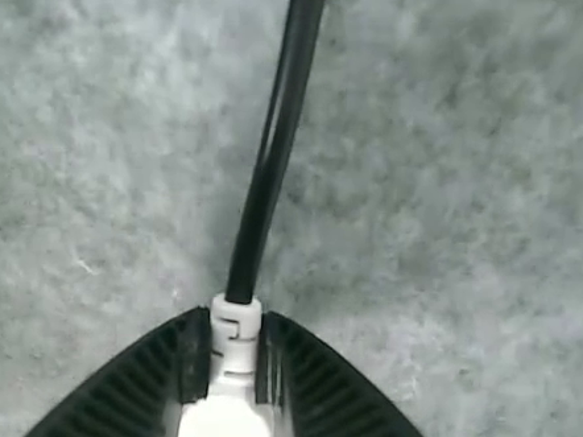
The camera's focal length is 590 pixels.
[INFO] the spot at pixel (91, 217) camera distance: 11.7 centimeters
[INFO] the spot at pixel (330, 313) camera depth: 12.7 centimeters
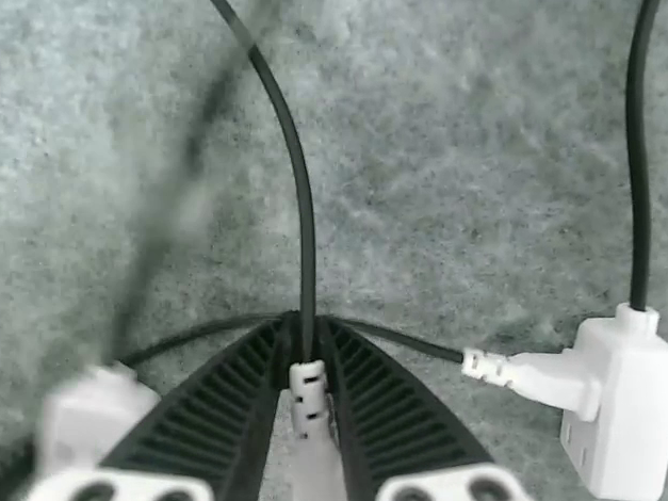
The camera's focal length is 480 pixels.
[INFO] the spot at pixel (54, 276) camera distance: 15.9 centimeters
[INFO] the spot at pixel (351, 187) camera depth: 14.9 centimeters
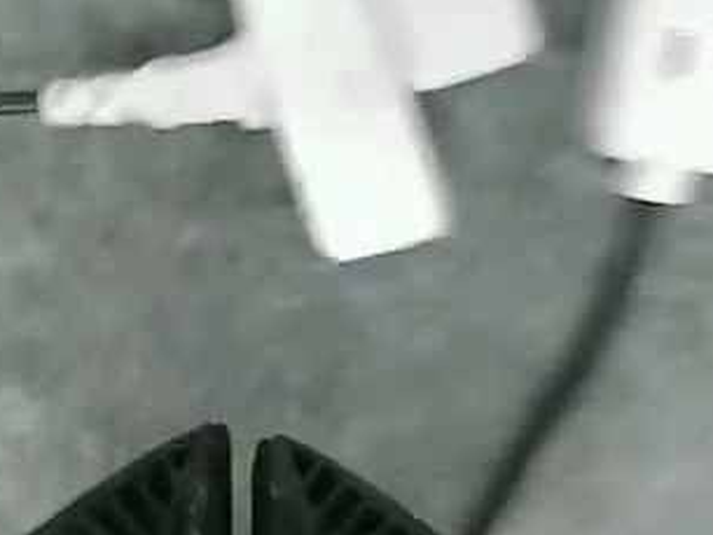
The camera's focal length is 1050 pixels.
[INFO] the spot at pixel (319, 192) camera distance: 16.8 centimeters
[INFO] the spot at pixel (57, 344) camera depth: 20.4 centimeters
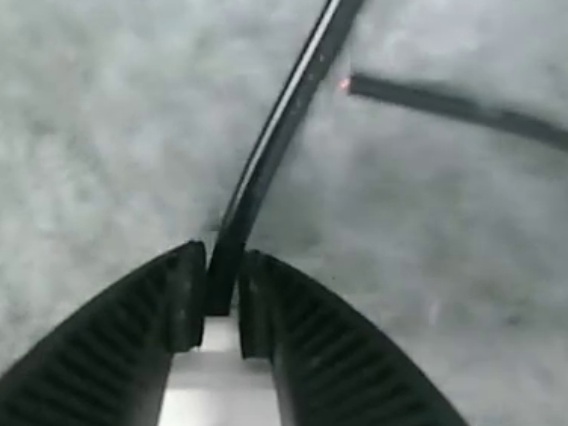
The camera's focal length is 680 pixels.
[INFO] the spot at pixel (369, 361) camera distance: 9.9 centimeters
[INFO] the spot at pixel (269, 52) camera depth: 10.4 centimeters
